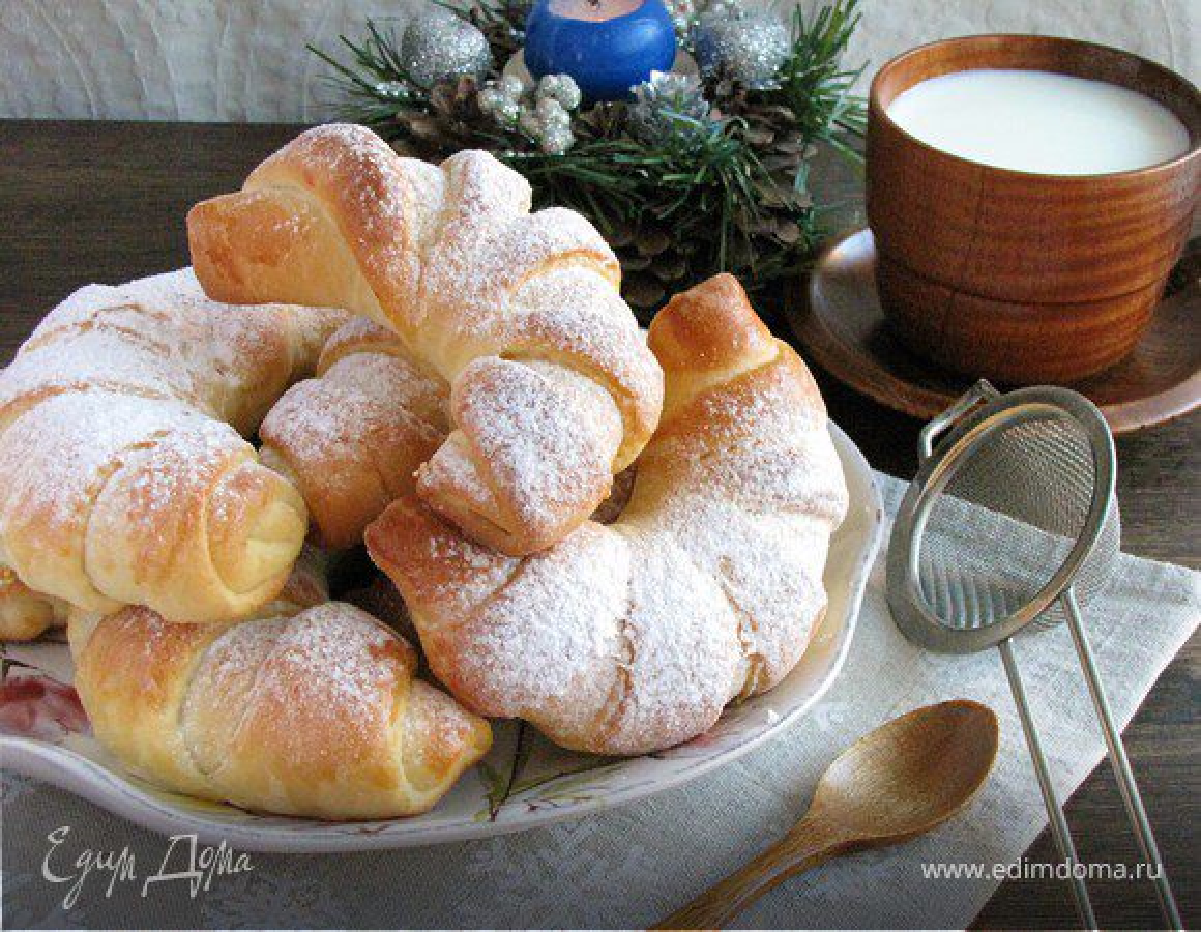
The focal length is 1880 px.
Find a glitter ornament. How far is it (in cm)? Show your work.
Pixel: (742, 46)
Edges: (696, 40), (787, 52)
Size in pixels = √((787 - 696)² + (52 - 40)²) = 92 px
True size ≈ 3.1 cm
Distance = focal length · true size / size in pixels = 1880 · 3.1 / 92 = 63.3 cm
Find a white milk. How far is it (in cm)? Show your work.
Pixel: (1040, 123)
Edges: (889, 106), (1187, 137)
Size in pixels = √((1187 - 889)² + (137 - 106)²) = 300 px
True size ≈ 9.2 cm
Distance = focal length · true size / size in pixels = 1880 · 9.2 / 300 = 57.7 cm
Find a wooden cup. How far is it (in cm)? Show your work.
Pixel: (1026, 226)
Edges: (881, 280), (1199, 160)
Size in pixels = √((1199 - 881)² + (280 - 160)²) = 340 px
True size ≈ 10.1 cm
Distance = focal length · true size / size in pixels = 1880 · 10.1 / 340 = 55.8 cm
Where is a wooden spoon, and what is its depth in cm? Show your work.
Pixel: (868, 800)
Edges: (661, 924), (992, 717)
Size in pixels = √((992 - 661)² + (924 - 717)²) = 390 px
True size ≈ 9.5 cm
Distance = focal length · true size / size in pixels = 1880 · 9.5 / 390 = 45.8 cm
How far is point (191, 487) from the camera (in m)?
0.423
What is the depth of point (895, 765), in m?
0.463
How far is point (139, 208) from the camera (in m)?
0.692
